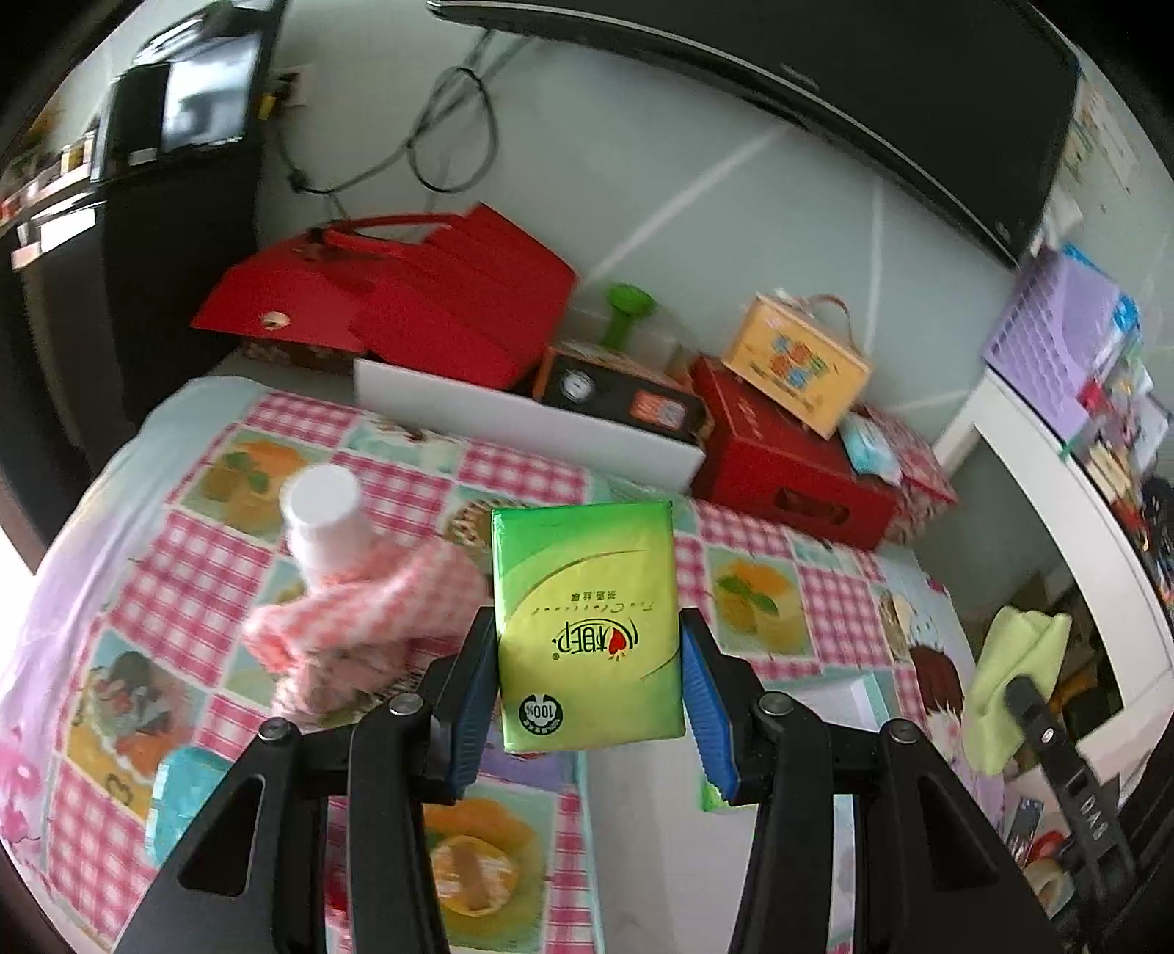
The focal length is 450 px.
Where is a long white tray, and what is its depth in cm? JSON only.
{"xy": [528, 430], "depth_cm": 46.9}
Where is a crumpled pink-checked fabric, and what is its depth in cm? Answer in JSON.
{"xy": [367, 624], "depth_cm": 21.6}
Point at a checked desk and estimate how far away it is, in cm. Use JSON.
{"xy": [220, 529], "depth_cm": 27.7}
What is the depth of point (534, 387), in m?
0.46
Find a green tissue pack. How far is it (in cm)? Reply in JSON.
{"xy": [585, 624], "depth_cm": 10.0}
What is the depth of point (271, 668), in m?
0.21
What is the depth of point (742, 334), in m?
0.60
